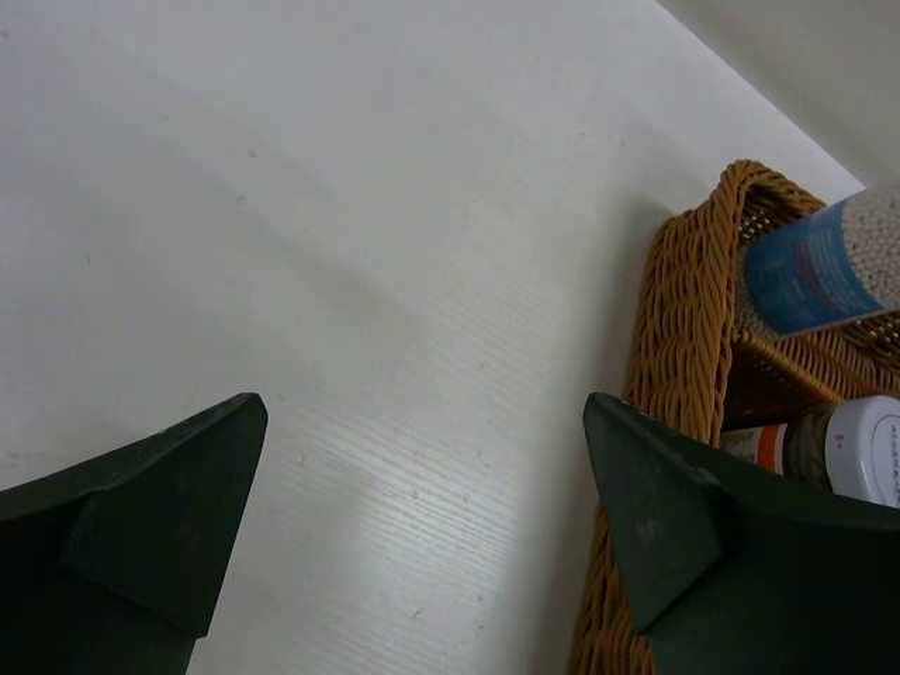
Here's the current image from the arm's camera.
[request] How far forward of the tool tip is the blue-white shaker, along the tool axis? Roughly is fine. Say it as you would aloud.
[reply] Four inches
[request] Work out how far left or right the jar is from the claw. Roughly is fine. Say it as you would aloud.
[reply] Right six inches
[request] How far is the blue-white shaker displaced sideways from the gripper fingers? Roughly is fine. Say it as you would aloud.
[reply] Right seven inches
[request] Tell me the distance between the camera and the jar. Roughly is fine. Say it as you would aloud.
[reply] Eight inches
